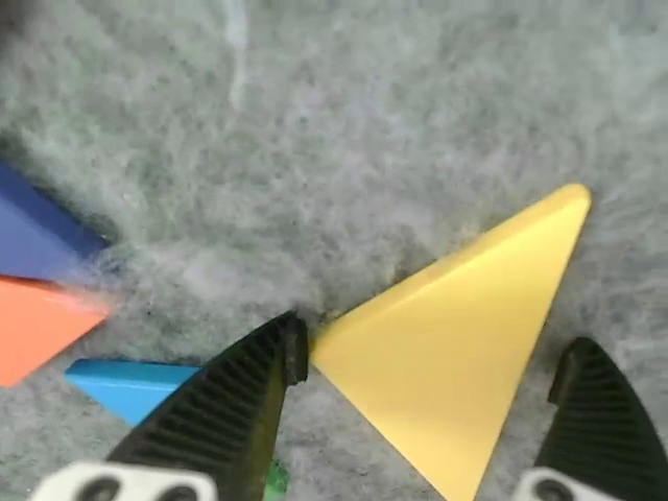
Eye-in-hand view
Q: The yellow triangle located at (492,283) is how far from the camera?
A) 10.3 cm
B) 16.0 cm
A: A) 10.3 cm
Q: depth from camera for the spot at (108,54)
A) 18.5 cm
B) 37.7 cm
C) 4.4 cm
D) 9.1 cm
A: D) 9.1 cm
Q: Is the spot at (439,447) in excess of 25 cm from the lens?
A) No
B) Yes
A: A) No
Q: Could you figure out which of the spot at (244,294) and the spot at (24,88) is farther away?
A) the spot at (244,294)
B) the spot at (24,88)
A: A) the spot at (244,294)
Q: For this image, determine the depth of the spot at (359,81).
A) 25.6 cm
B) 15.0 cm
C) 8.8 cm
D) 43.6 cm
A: C) 8.8 cm
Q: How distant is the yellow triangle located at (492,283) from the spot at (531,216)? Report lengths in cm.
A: 1.7 cm
